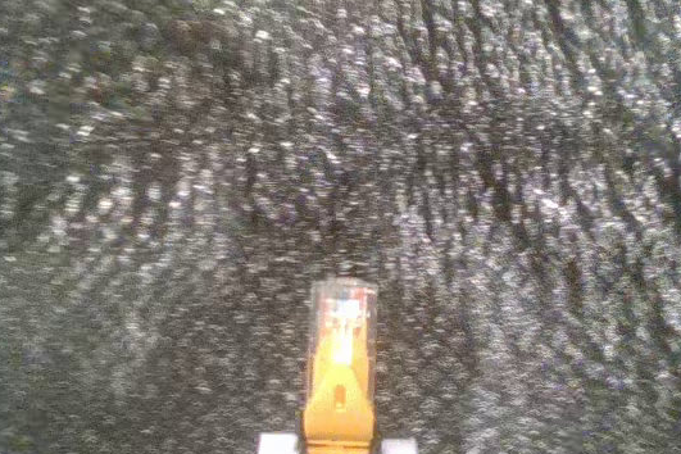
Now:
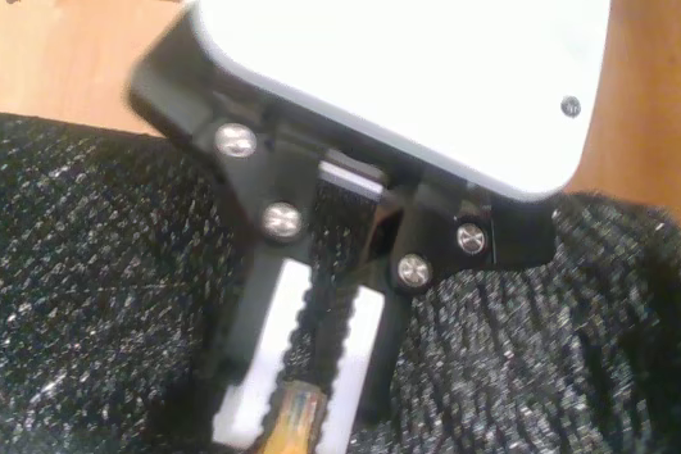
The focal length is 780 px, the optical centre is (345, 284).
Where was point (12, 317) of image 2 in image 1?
out of view
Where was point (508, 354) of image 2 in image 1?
[595, 91]
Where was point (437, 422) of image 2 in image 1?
[488, 204]
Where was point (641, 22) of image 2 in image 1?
out of view
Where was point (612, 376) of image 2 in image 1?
out of view
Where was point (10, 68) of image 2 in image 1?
out of view
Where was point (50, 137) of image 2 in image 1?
out of view
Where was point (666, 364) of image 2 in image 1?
out of view
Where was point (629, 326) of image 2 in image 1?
out of view
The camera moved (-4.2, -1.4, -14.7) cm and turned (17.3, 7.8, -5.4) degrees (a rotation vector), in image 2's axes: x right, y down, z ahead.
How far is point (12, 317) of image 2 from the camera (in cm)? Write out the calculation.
In image 1: out of view, so can't triangulate
Estimated depth ≈ 44.4 cm
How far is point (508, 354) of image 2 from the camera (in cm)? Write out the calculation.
In image 1: (595, 91)
Lens distortion: small
Corrected for the turn = (595, 91) rotated by (-17.3, -7.8, 5.4) degrees = (482, 351)
Shift in x = 482 − 508 = -26 px
Pixels from centre = 482 − 345 = 137 px
Depth = (focal length × move right − pixels from centre × move ahead) ÷ shift = (780 × (-4.2) − 137 × (-14.7)) ÷ (-26) = (-3276 − (-2013.9)) ÷ (-26) = -1262.1 ÷ (-26) = 48.5 cm
